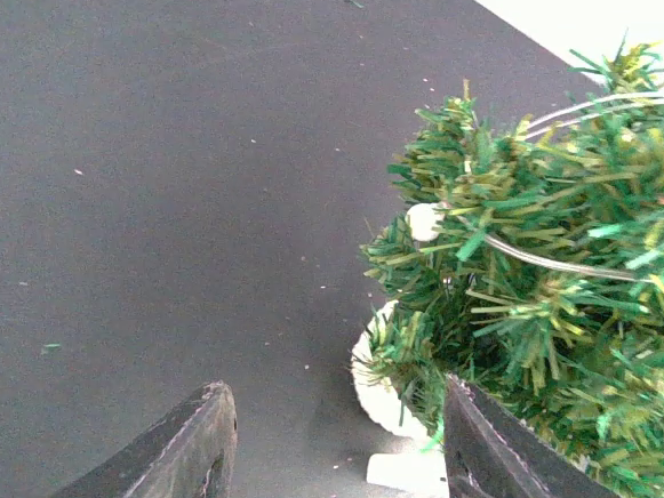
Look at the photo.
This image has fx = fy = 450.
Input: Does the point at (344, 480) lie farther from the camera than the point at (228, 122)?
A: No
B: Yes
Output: A
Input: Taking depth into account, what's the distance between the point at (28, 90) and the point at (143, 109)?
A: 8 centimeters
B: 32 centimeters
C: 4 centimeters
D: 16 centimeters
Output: A
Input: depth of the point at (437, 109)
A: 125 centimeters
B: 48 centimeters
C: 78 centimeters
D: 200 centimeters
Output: B
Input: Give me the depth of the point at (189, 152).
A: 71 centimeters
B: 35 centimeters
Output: B
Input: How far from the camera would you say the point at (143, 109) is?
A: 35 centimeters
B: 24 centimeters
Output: A
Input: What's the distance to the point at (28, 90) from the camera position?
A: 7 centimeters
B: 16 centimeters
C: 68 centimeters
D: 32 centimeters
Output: D
